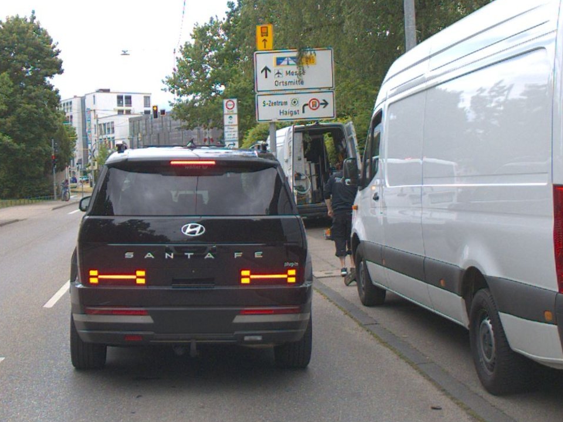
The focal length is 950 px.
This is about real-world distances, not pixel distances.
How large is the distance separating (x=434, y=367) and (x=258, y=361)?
1.41m

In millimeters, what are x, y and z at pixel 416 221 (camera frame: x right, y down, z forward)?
(1182, 85, 8522)

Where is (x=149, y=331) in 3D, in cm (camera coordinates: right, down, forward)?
(-94, 82, 670)

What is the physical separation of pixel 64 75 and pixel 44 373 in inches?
2206

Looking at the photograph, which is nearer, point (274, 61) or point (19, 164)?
point (274, 61)

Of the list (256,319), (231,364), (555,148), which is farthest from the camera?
(231,364)

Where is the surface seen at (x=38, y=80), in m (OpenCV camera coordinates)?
(-15.32, -7.86, 58.61)

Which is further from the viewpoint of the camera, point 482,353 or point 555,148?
point 482,353

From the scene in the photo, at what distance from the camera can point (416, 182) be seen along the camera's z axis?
27.7ft

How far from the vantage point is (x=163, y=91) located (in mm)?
63235

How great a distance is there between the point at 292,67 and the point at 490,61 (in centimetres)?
1764

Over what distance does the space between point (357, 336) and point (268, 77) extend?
15589 mm

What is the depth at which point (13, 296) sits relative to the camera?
38.6ft

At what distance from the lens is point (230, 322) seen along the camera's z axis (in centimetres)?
668

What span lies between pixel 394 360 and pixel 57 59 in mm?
54211

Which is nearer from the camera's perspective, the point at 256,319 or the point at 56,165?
the point at 256,319

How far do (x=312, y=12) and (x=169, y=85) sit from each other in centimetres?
4078

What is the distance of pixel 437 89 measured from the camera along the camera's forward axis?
25.9 feet

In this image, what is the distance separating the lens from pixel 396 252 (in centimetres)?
934

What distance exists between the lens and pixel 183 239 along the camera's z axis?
641 centimetres

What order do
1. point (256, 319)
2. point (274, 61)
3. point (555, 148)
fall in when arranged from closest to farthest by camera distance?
point (555, 148), point (256, 319), point (274, 61)

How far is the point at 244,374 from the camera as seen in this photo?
7.01 meters

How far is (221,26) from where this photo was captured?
6396 cm
